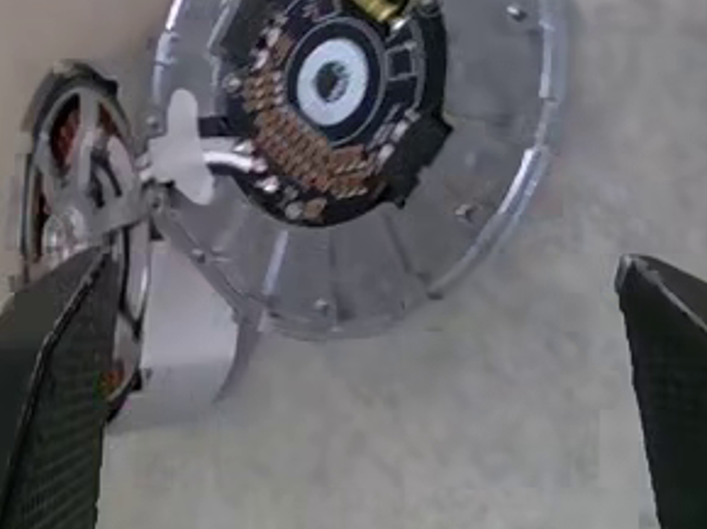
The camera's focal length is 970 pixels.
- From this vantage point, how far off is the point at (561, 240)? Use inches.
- Roughly 6 in from the viewpoint.
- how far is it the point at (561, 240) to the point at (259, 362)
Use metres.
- ~0.08 m
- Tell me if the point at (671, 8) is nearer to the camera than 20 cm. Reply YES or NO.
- YES
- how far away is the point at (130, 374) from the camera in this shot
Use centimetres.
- 21 cm.
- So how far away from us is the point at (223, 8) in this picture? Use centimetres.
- Its depth is about 19 cm.
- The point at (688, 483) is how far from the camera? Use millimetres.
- Around 96 mm.
